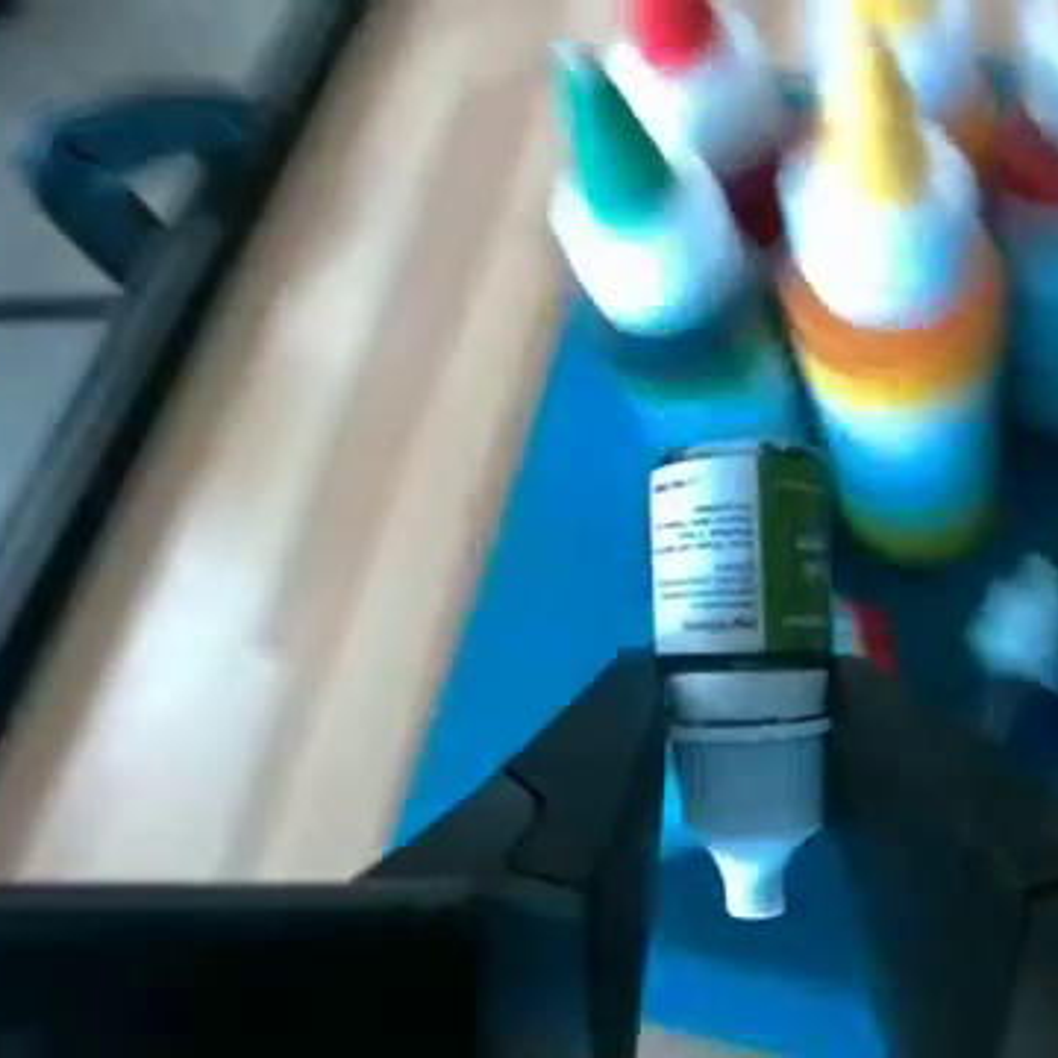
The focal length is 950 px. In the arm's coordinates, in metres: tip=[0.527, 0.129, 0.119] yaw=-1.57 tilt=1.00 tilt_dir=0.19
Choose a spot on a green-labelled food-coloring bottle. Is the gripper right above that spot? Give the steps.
Green-labelled food-coloring bottle: pixel (742, 559)
Where the gripper would land: (759, 702)
Offset right in the picture ≈ 0.003 m
Offset up in the picture ≈ 0.007 m
Picture right, in the arm's axes = (cos(yaw), sin(yaw)) = (cos(-1.57), sin(-1.57)) = (0.001, -1.000)
Picture up, in the arm's axes = (-sin(yaw), cos(yaw)) = (1.000, 0.001)
Move = offset right × picture right + offset up × picture up = 0.003 × (0.001, -1.000) + 0.007 × (1.000, 0.001) = (0.007, -0.003) m
Target = tip + move = (0.527, 0.129) + (0.007, -0.003) = (0.534, 0.126) m
Length of the move = √(0.007² + (-0.003)²) = 0.008 m
Lined up (within 0.02 m)? 0.008 < 0.02, so yes
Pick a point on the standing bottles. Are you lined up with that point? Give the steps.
Standing bottles: pixel (903, 324)
Where the gripper would land: (759, 702)
Offset right in the picture ≈ 0.025 m
Offset up in the picture ≈ 0.066 m
Picture right, in the arm's axes = (cos(yaw), sin(yaw)) = (cos(-1.57), sin(-1.57)) = (0.001, -1.000)
Picture up, in the arm's axes = (-sin(yaw), cos(yaw)) = (1.000, 0.001)
Move = offset right × picture right + offset up × picture up = 0.025 × (0.001, -1.000) + 0.066 × (1.000, 0.001) = (0.066, -0.025) m
Target = tip + move = (0.527, 0.129) + (0.066, -0.025) = (0.593, 0.104) m
Length of the move = √(0.066² + (-0.025)²) = 0.071 m
Lined up (within 0.02 m)? 0.071 ≥ 0.02, so no
